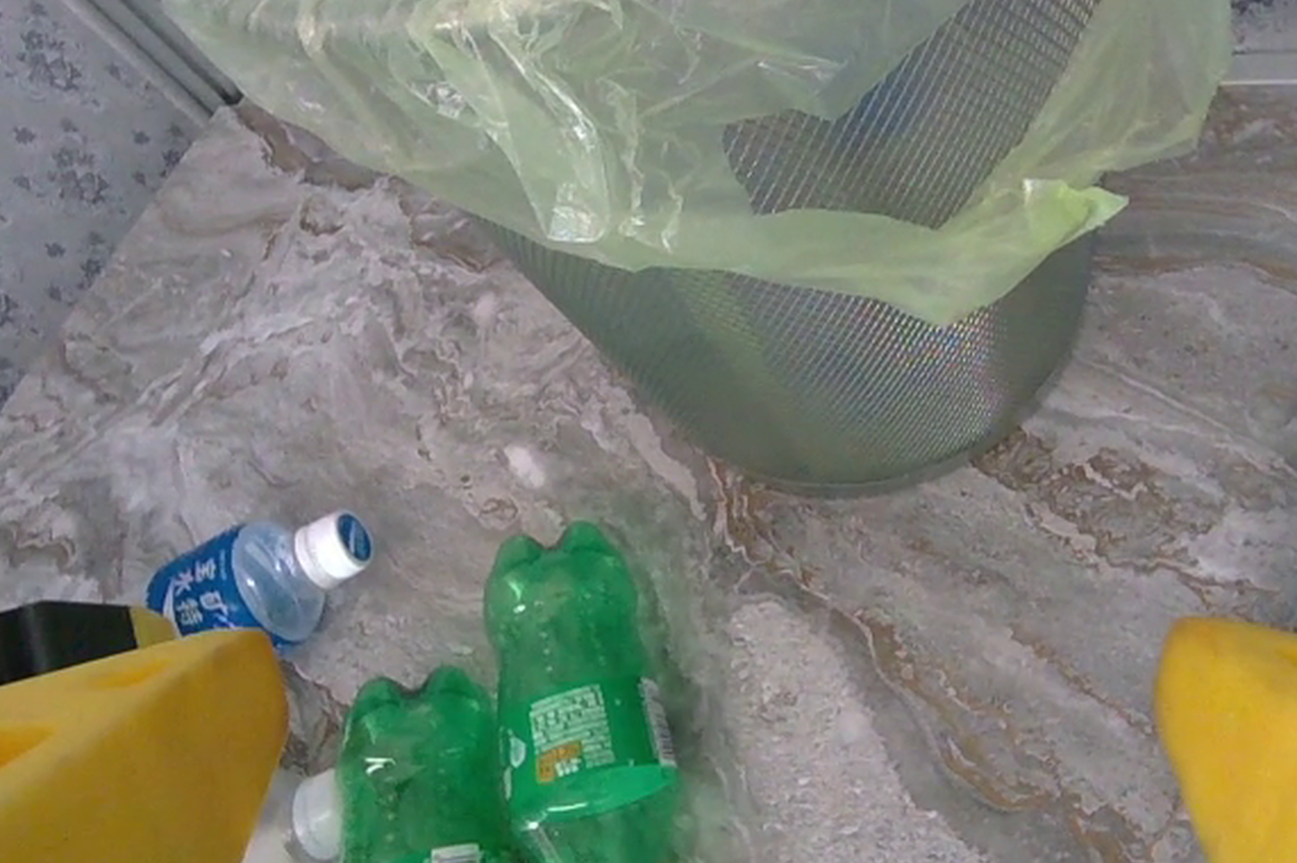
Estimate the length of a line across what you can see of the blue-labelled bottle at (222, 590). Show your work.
True size ≈ 9.1 cm
Endpoints: (146, 600), (358, 573)
Size in pixels = √((358 − 146)² + (600 − 573)²) = 214 px
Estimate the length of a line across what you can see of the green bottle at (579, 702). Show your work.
True size ≈ 5.6 cm
Endpoints: (501, 712), (657, 694)
Size in pixels = √((657 − 501)² + (712 − 694)²) = 157 px
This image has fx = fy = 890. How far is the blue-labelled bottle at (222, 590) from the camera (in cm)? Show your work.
Depth = focal length × true size / size in pixels = 890 × 9.1 / 214 = 37.8 cm
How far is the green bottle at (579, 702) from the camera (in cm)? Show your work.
Depth = focal length × true size / size in pixels = 890 × 5.6 / 157 = 31.7 cm
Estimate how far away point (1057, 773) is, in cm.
30.2
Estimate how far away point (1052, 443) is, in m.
0.363
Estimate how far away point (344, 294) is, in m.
0.556
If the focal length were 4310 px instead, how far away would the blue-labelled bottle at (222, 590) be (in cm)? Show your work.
Depth = focal length × true size / size in pixels = 4310 × 9.1 / 214 = 183.3 cm
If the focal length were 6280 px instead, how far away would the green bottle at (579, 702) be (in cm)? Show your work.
Depth = focal length × true size / size in pixels = 6280 × 5.6 / 157 = 224.0 cm
